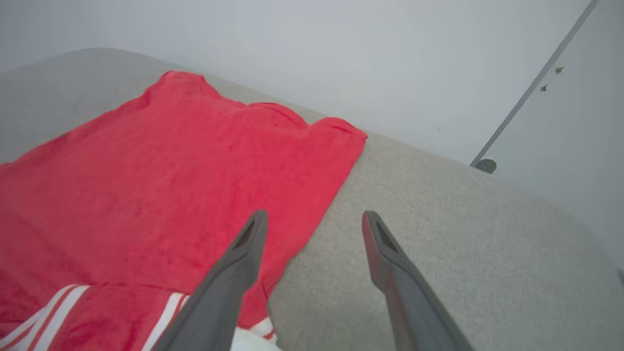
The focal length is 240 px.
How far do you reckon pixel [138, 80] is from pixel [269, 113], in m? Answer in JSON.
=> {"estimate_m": 0.251}
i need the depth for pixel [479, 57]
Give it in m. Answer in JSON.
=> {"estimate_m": 0.425}
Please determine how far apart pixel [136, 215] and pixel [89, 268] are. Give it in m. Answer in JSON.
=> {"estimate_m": 0.057}
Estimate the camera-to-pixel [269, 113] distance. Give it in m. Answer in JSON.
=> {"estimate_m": 0.360}
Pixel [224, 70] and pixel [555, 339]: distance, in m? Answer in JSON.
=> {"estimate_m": 0.821}
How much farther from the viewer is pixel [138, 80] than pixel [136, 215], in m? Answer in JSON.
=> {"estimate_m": 0.174}
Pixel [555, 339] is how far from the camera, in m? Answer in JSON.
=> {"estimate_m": 0.206}
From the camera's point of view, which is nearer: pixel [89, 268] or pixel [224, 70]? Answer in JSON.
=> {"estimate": "pixel [89, 268]"}
